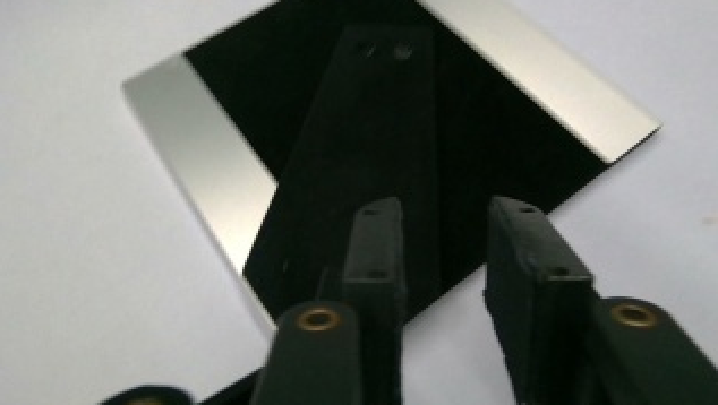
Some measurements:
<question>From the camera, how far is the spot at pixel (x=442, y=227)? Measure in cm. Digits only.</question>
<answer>17.4</answer>
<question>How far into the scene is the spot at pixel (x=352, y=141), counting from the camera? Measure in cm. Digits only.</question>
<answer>19.4</answer>
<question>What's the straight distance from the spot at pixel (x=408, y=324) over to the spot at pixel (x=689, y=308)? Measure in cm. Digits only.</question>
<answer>9.3</answer>
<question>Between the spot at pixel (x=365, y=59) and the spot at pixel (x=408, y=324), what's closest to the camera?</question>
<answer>spot at pixel (x=408, y=324)</answer>
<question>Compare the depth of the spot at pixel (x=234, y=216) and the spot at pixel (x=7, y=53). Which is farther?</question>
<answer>spot at pixel (x=7, y=53)</answer>
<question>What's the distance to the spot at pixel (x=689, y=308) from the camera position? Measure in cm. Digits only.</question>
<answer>15.2</answer>
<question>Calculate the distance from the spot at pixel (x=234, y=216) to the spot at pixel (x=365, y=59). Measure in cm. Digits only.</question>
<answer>8.6</answer>
